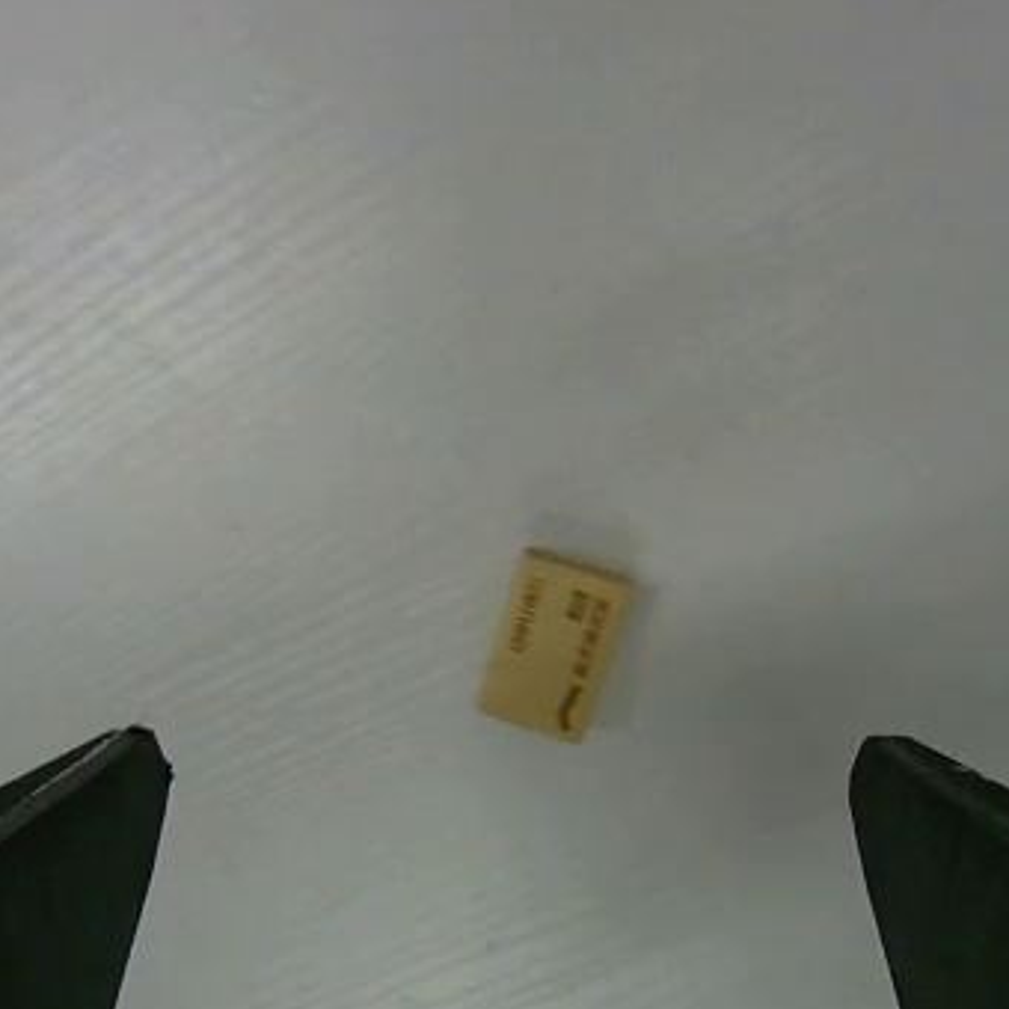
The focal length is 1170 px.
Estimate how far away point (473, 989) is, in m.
0.25
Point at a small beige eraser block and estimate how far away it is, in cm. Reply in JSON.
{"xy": [553, 654], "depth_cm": 22.0}
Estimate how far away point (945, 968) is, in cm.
11.7
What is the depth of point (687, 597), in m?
0.23
